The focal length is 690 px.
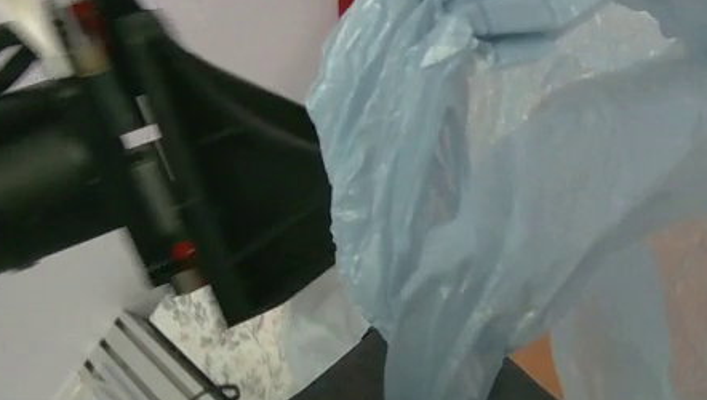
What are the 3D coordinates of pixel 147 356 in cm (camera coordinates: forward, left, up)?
(80.6, 22.9, -17.6)

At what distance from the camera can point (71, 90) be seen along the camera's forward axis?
221mm

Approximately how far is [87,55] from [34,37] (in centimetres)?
1.7

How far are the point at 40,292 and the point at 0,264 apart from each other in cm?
61.2

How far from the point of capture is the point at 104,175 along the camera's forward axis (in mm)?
228

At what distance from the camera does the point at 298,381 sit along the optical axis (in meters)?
0.665

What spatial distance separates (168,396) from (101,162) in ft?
1.933

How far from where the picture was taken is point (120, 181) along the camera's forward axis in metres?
0.227

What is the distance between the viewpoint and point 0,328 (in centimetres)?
78.8

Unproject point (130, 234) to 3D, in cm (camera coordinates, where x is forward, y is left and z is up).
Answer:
(23.5, 7.2, -1.1)

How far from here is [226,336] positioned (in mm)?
760

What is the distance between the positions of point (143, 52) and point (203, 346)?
0.608m

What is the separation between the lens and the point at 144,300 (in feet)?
2.908

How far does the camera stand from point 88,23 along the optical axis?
8.39 inches
